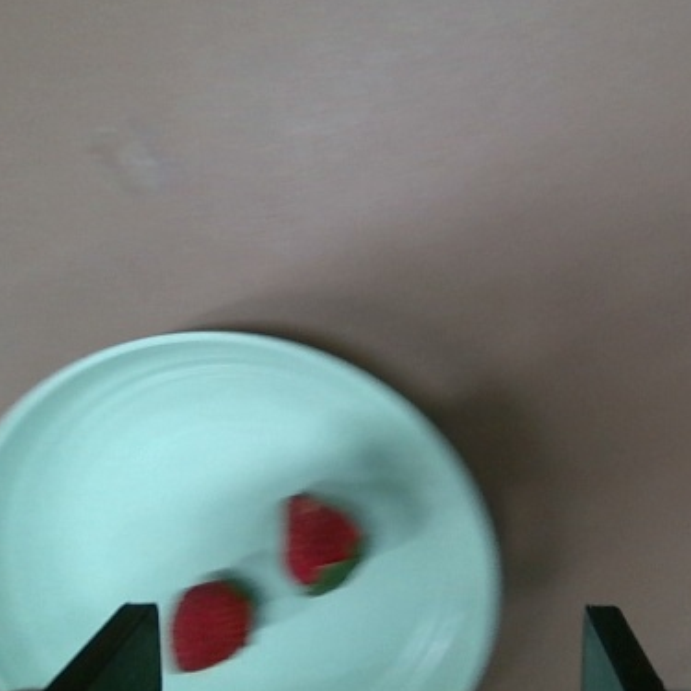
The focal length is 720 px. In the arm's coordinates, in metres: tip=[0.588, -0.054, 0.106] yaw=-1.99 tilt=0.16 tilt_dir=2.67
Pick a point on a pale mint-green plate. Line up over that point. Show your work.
Pale mint-green plate: at (140, 472)
Spot straight below the gripper: (393, 450)
Offset right in the image: about -0.098 m
Offset up in the image: about -0.010 m
Image right, in the arm's axes = (cos(yaw), sin(yaw)) = (cos(-1.99), sin(-1.99)) = (-0.407, -0.913)
Image up, in the arm's axes = (-sin(yaw), cos(yaw)) = (0.913, -0.407)
Move = offset right * image right + offset up * image up = -0.098 * (-0.407, -0.913) + (-0.010) * (0.913, -0.407) = (0.031, 0.094) m
Target = tip + move = (0.588, -0.054) + (0.031, 0.094) = (0.619, 0.040) m
Length of the move = sqrt(0.031^2 + 0.094^2) = 0.099 m
Already lined up (within 0.02 m)? 0.099 >= 0.02, so no
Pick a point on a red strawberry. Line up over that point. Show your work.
Red strawberry: at (214, 614)
Spot straight below the gripper: (393, 450)
Offset right in the image: about -0.067 m
Offset up in the image: about -0.056 m
Image right, in the arm's axes = (cos(yaw), sin(yaw)) = (cos(-1.99), sin(-1.99)) = (-0.407, -0.913)
Image up, in the arm's axes = (-sin(yaw), cos(yaw)) = (0.913, -0.407)
Move = offset right * image right + offset up * image up = -0.067 * (-0.407, -0.913) + (-0.056) * (0.913, -0.407) = (-0.024, 0.084) m
Target = tip + move = (0.588, -0.054) + (-0.024, 0.084) = (0.564, 0.030) m
Length of the move = sqrt((-0.024)^2 + 0.084^2) = 0.087 m
Already lined up (within 0.02 m)? 0.087 >= 0.02, so no
